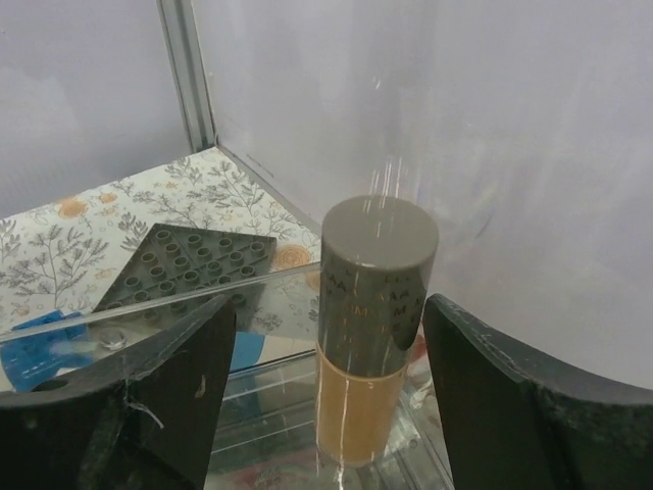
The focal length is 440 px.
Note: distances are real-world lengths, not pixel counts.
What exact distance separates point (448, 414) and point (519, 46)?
7.89 inches

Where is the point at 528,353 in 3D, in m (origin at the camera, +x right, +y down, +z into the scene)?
(0.042, 0.023, 0.091)

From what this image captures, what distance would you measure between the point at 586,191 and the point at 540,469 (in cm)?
20.9

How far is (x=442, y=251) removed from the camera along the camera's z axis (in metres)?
0.342

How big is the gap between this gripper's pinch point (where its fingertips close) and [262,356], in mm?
145

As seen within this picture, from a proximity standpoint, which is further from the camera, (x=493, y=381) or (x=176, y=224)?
(x=176, y=224)

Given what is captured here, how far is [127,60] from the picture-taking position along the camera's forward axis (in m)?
0.516

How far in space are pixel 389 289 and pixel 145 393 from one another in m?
0.061

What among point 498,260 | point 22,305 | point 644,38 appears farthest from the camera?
point 22,305

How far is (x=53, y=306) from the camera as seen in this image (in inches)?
15.05

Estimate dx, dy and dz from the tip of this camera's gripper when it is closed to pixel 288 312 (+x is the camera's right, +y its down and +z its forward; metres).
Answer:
(-0.034, 0.039, 0.232)

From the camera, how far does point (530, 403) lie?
6.9 centimetres

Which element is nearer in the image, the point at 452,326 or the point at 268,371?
the point at 452,326

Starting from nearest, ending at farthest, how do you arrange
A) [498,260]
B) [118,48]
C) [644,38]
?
1. [644,38]
2. [498,260]
3. [118,48]

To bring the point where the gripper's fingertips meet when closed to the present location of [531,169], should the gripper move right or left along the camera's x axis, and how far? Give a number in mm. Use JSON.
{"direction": "right", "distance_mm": 118}

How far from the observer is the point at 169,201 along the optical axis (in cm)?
49.6

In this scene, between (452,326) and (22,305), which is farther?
(22,305)

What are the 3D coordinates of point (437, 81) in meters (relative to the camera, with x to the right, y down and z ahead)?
(0.071, -0.105, 0.282)

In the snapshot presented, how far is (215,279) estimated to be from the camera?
398 millimetres

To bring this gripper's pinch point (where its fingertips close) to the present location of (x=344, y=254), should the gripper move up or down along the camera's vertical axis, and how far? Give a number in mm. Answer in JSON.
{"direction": "up", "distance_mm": 18}

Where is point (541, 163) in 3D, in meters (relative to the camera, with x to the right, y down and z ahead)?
(0.122, -0.046, 0.248)

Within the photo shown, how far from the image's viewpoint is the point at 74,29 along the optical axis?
468 millimetres

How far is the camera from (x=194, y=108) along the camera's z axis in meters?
0.582

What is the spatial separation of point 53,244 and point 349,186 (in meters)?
0.302

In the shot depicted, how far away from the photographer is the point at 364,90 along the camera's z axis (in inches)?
13.34

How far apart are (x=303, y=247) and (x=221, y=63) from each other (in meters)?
0.241

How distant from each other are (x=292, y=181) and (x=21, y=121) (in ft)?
0.994
